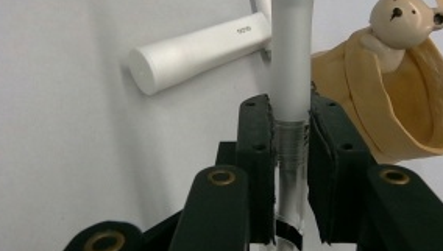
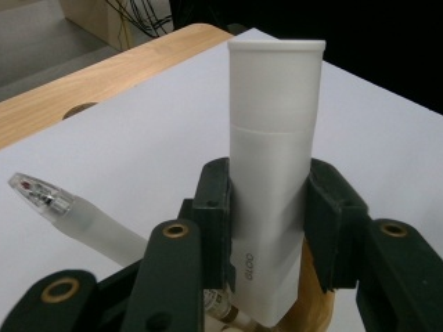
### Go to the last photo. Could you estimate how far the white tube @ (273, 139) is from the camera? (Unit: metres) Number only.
0.079

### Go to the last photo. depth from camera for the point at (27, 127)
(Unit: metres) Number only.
0.305

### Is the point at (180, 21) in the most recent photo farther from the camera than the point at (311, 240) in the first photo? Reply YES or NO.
YES

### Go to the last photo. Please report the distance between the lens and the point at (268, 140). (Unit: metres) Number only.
0.080

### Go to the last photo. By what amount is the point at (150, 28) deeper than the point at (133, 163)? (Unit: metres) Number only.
1.342

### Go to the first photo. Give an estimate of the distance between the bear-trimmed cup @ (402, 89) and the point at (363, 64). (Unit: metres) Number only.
0.061

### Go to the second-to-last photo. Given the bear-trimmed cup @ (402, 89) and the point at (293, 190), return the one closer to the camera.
point at (293, 190)

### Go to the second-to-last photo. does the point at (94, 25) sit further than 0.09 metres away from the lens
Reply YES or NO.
YES

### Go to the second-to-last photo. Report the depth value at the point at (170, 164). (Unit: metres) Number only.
0.179

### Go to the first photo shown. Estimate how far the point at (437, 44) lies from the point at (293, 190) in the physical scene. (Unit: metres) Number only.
0.336

